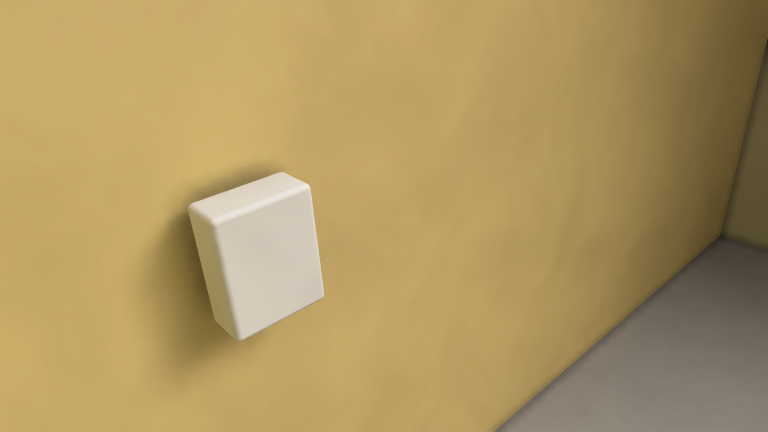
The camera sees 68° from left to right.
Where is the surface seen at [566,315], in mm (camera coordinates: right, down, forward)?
(645, 351, 2029)

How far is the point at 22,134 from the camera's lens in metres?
0.747

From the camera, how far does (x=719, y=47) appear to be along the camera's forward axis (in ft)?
7.169

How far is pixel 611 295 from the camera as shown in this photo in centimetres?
224.7

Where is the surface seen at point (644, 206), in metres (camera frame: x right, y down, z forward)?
(0.992, -0.036, 2.187)

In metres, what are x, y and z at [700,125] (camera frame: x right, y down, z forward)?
(1.271, -0.363, 2.306)

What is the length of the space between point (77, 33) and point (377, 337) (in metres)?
0.896

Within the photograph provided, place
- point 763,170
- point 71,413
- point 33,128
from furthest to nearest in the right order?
point 763,170
point 71,413
point 33,128

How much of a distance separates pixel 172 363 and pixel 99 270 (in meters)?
0.232

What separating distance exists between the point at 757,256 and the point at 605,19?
1.831 meters

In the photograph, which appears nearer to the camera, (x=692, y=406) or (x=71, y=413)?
(x=71, y=413)

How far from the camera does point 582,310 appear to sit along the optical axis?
2.107 m

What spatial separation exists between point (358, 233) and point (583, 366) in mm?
1373

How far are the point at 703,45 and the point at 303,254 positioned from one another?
183.7cm

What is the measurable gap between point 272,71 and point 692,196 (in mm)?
2182

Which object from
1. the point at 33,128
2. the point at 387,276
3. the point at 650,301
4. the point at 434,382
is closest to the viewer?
the point at 33,128

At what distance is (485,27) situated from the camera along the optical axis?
127.4cm

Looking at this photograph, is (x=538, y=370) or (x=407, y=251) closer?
(x=407, y=251)

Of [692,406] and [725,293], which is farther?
[725,293]

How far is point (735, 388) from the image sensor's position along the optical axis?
6.695ft

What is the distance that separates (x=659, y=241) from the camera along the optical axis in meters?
2.410

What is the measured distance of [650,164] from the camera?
6.893ft

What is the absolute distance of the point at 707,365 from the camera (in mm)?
2149
